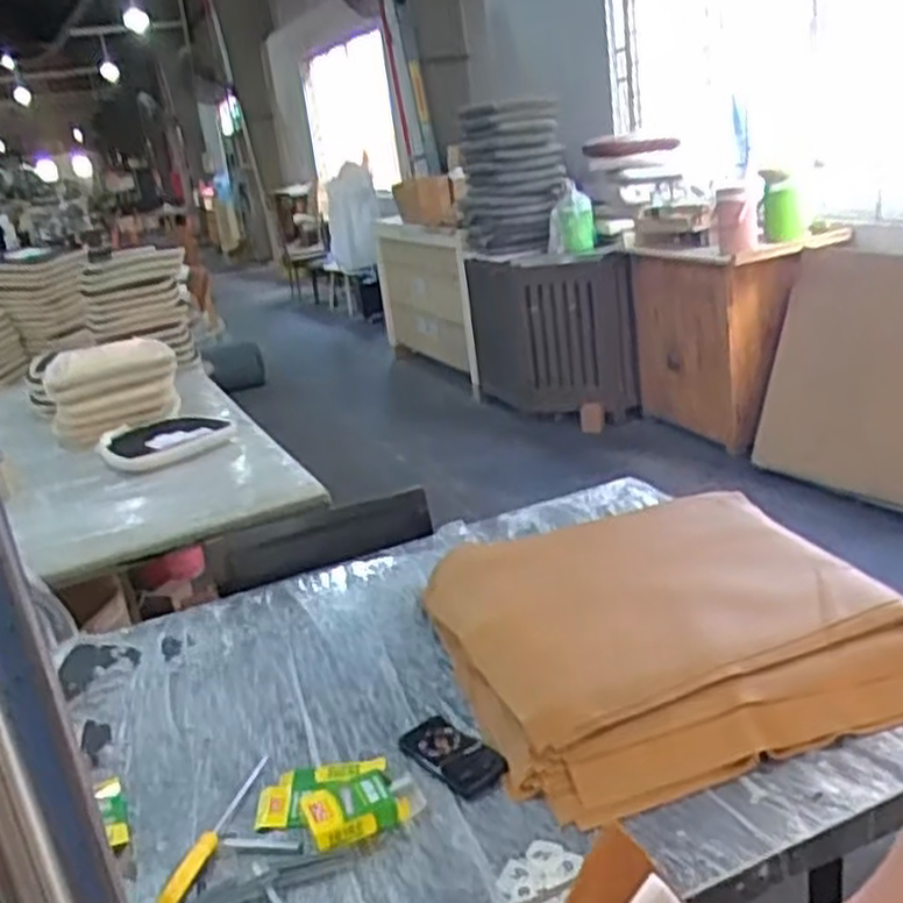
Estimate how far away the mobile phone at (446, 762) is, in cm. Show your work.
Edge pixels: (415, 726), (493, 787)
Actual size parallel to the image plane ≈ 13.6 cm
Size in the image = √((493 - 415)² + (787 - 726)²) = 99 px
Focal length ≈ 930 px
Distance = focal length · actual size / size in the image = 930 · 13.6 / 99 = 127.8 cm
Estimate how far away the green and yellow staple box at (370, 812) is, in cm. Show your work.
Edge pixels: (305, 825), (421, 792)
Actual size parallel to the image plane ≈ 15.5 cm
Size in the image = √((421 - 305)² + (825 - 792)²) = 121 px
Distance = focal length · actual size / size in the image = 930 · 15.5 / 121 = 119.1 cm
